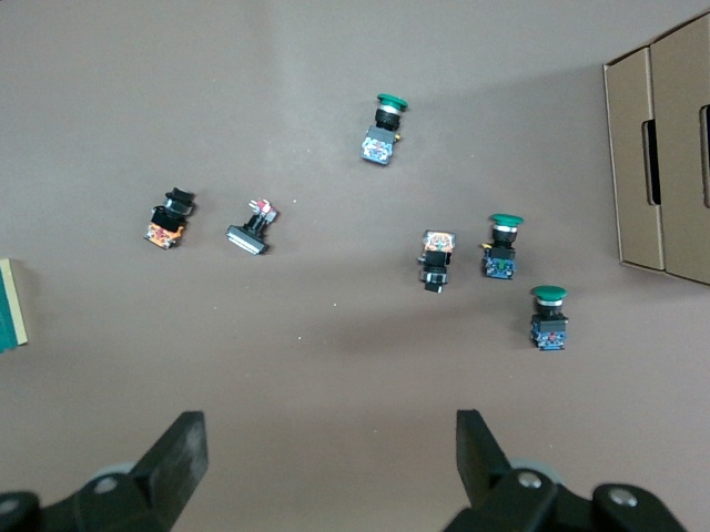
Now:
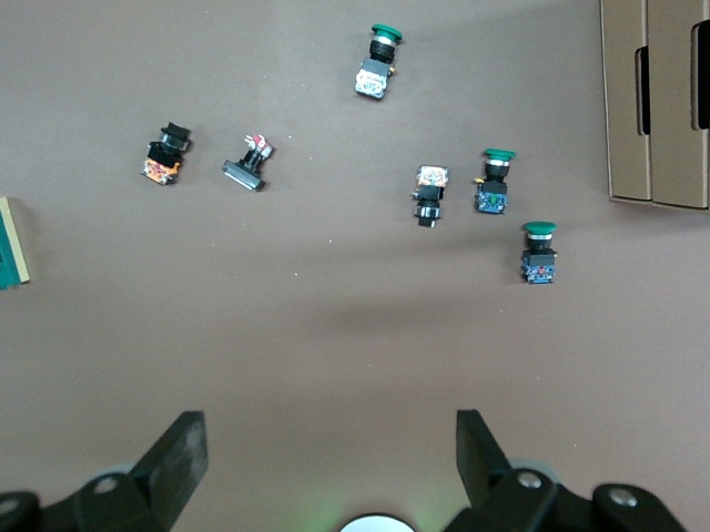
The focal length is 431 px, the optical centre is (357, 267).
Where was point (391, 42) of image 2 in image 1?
[396, 111]
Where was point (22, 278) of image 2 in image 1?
[20, 340]
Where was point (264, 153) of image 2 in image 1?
[268, 217]
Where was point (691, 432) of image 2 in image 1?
out of view
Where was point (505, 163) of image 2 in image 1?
[512, 229]
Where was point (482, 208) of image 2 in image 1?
[489, 274]
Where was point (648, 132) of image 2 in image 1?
[658, 202]
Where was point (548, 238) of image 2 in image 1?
[558, 305]
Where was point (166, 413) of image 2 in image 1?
hidden
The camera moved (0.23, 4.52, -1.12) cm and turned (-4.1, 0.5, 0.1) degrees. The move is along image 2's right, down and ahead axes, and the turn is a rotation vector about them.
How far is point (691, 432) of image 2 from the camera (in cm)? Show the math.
Match in image 1: out of view, so can't triangulate
Estimated depth ≈ 62.9 cm
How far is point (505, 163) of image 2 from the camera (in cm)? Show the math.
Match in image 1: (512, 229)
Lens distortion: small
Without the rotation = (512, 229) rotated by (4.1, -0.5, -0.1) degrees = (509, 198)
Shift in y = 198 - 163 = 35 px
Pixels from centre = 198 - 267 = -69 px
Depth = (focal length * move down - pixels from centre * move ahead) / shift = (431 * 4.52 - (-69) * (-1.12)) / 35 = (1948.12 - 77.28) / 35 = 1870.84 / 35 = 53.5 cm
